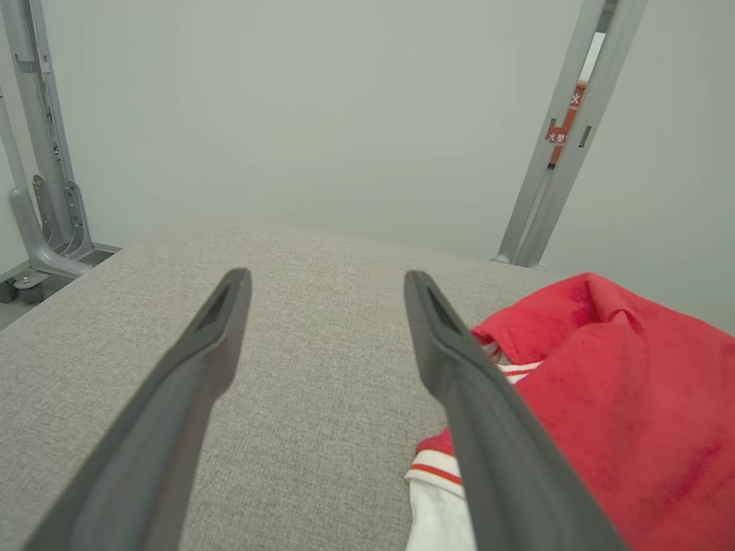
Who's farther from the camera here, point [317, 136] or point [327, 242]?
I'd go with point [317, 136].
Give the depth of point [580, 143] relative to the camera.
Depth: 670 mm.
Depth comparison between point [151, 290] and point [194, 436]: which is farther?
Point [151, 290] lies farther out.
